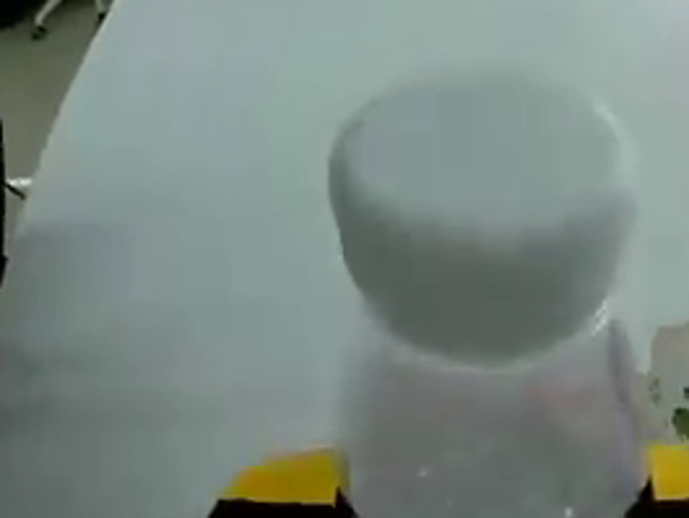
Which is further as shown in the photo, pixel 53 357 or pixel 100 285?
pixel 100 285

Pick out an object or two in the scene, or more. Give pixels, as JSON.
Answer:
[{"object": "clear water bottle", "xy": [492, 438]}]

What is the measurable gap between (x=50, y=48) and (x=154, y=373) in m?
2.14

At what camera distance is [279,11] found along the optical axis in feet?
1.31

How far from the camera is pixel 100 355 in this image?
0.810ft

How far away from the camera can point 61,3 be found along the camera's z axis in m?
2.05

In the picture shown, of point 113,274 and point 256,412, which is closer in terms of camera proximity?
point 256,412

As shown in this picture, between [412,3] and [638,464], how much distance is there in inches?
15.28

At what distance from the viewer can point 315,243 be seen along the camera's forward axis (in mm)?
269

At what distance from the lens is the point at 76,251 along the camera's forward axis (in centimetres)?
28.3

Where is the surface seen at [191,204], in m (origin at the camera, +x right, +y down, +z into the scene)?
(-0.085, -0.028, 0.293)

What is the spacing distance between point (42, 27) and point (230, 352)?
2.34m

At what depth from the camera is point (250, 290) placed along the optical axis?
0.26 meters

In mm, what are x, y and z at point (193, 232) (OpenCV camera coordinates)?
(-80, -12, 282)

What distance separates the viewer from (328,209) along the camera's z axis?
0.28m

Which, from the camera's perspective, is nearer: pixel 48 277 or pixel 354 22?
pixel 48 277

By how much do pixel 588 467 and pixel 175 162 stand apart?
0.29 metres

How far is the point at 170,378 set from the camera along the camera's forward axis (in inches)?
9.32
